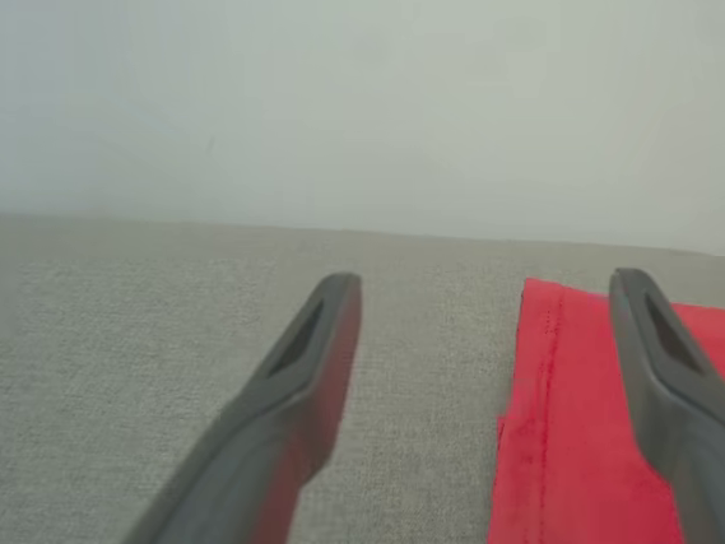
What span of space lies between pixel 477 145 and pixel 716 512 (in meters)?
0.537

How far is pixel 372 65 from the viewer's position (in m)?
0.553

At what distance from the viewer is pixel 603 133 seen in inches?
21.83

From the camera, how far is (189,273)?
402 mm

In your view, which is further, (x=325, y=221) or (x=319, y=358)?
(x=325, y=221)

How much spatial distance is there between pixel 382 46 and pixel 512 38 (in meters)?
0.112

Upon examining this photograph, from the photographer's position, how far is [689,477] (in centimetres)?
7.0

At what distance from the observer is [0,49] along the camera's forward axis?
0.585 meters

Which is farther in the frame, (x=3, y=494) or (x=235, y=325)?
(x=235, y=325)

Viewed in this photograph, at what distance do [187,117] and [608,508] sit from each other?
51.1 centimetres

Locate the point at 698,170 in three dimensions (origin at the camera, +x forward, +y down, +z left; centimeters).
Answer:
(55.9, -10.2, -32.7)

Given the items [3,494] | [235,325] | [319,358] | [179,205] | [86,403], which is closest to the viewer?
[319,358]

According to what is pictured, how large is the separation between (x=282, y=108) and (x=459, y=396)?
0.367m

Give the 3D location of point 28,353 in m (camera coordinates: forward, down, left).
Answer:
(0.330, 0.038, 0.153)

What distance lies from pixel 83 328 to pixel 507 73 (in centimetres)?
38.6

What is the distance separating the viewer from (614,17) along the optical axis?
508 mm

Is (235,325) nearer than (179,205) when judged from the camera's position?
Yes

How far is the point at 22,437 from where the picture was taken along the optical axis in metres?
0.282

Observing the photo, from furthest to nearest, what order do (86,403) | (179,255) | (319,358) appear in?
(179,255) > (86,403) > (319,358)

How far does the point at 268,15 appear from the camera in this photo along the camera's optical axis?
0.545m

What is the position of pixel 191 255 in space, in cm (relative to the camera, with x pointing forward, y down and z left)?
(42.2, -1.1, 10.3)

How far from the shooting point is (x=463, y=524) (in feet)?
0.784

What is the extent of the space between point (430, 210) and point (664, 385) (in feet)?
1.772
